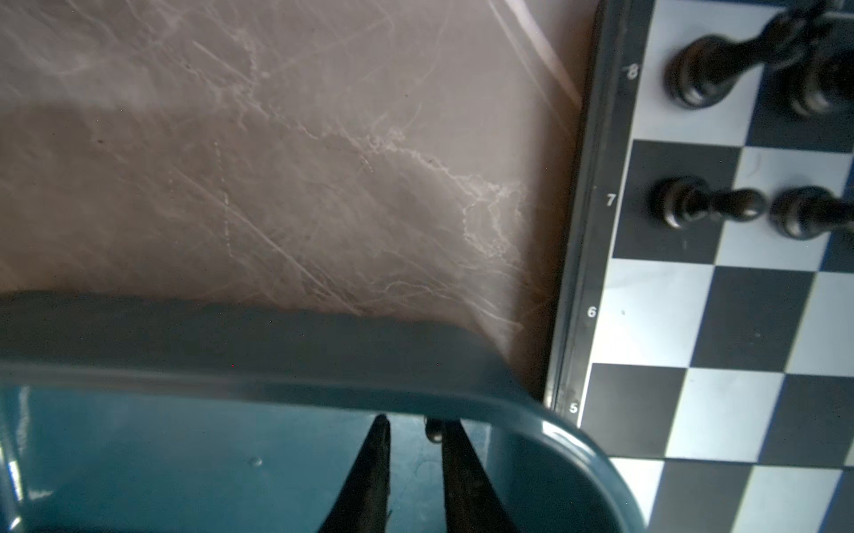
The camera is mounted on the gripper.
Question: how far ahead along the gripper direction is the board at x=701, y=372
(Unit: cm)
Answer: 1.7 cm

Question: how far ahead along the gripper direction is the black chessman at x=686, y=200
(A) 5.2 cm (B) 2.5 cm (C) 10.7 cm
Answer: B

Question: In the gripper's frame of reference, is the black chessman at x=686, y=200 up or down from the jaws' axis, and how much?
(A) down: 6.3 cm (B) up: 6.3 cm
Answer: B

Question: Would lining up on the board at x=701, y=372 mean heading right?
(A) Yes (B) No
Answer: A

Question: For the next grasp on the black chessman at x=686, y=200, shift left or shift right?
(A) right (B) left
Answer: A

